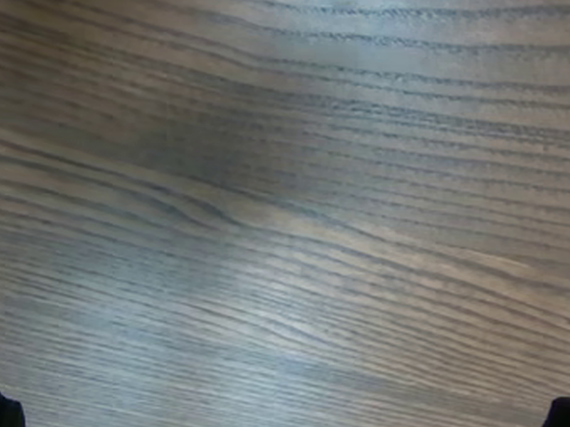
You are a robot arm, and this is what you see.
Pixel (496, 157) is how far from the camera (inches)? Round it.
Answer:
9 inches
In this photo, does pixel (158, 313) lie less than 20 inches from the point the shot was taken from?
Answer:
Yes
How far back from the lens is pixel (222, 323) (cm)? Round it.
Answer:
24 centimetres
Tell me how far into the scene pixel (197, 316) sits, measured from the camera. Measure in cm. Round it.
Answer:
24 centimetres
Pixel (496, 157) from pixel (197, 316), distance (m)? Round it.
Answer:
0.14 metres
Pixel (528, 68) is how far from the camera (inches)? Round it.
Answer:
8 inches
